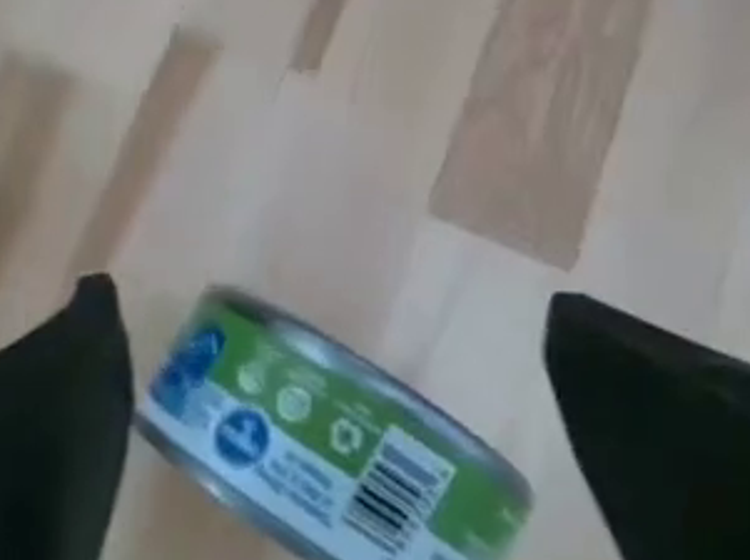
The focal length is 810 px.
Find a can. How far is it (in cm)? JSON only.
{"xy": [317, 444], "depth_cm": 12.8}
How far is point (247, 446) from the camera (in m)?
0.129
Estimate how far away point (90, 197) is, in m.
0.227
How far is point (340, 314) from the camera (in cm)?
22.4
